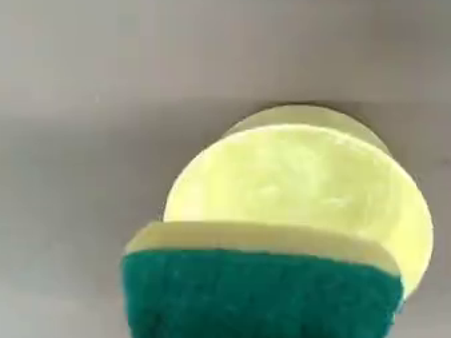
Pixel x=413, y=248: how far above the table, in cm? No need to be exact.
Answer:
5 cm
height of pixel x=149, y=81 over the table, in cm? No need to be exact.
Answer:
0 cm
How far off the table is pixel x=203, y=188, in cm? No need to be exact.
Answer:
4 cm
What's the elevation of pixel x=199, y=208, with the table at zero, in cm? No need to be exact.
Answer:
4 cm
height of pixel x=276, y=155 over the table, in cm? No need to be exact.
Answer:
5 cm
